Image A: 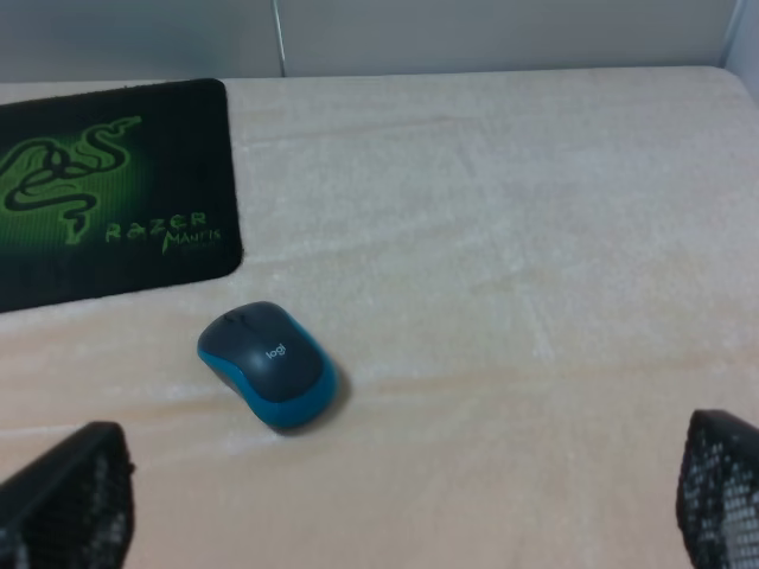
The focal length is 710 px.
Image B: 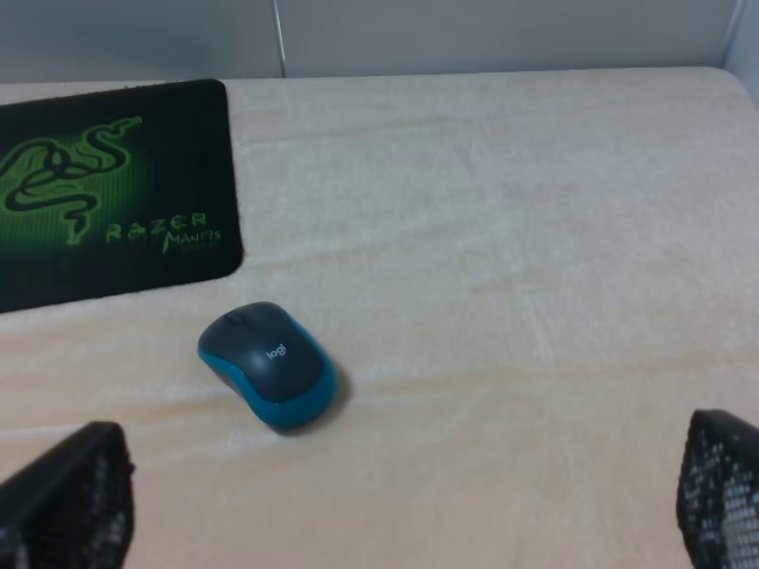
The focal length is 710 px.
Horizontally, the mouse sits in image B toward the left.
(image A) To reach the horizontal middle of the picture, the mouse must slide right.
